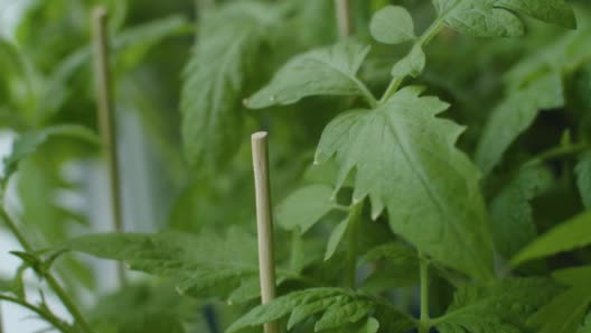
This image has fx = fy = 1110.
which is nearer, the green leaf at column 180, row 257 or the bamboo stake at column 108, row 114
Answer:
the green leaf
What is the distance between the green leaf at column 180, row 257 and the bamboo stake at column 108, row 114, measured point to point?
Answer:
10.7 cm
